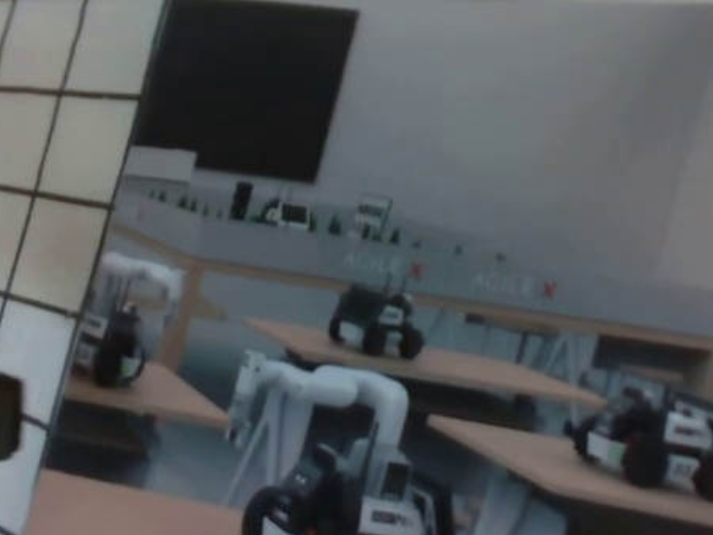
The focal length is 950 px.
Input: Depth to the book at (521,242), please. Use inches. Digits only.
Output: 10.2
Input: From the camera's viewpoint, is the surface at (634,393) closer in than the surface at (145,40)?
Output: Yes.
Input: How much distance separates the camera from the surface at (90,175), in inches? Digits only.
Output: 14.2
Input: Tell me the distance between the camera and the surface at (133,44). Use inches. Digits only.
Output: 14.2
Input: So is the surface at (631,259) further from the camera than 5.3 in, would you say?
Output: Yes.
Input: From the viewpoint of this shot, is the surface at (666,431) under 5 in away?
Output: No.
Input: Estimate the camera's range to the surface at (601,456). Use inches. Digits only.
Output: 9.2
